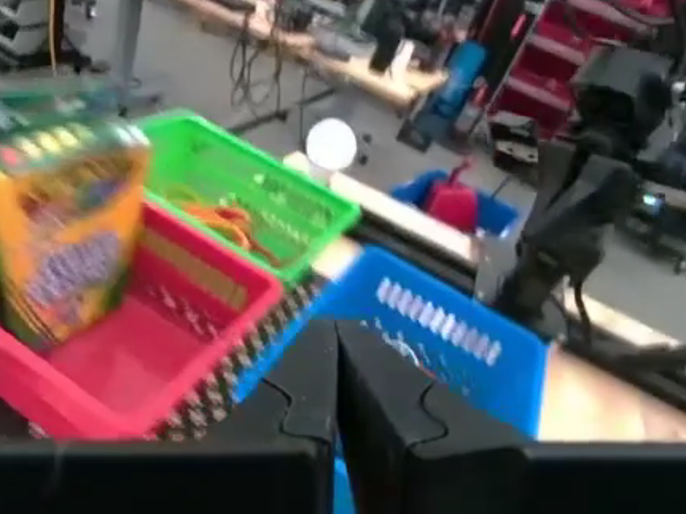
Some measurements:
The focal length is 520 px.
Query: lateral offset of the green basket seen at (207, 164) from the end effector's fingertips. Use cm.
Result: The arm's lateral step to align the jaws with the green basket seen at (207, 164) is 7.0 cm to the left.
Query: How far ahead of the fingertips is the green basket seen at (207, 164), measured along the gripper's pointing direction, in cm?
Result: Projected onto the approach axis, the distance from the fingertips to the green basket seen at (207, 164) comes to 28.3 cm.
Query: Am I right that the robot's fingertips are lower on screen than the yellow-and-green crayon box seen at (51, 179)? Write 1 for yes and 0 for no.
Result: 1.
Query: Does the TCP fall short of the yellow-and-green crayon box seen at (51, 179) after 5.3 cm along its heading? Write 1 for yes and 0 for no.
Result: 1
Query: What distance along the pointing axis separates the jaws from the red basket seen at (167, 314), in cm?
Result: To be level with the red basket seen at (167, 314), the gripper must still advance 15.8 cm.
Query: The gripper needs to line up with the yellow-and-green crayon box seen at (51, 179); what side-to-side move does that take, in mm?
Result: In the left-right direction, the yellow-and-green crayon box seen at (51, 179) is displaced from the claw by 99 mm to the left.
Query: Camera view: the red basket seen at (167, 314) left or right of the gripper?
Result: Horizontally, the red basket seen at (167, 314) is offset from the gripper to the left.
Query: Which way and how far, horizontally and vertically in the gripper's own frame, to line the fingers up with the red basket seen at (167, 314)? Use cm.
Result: Aligning the claw with the red basket seen at (167, 314) in the end effector's frame takes 7.6 cm to the left and 7.2 cm down.
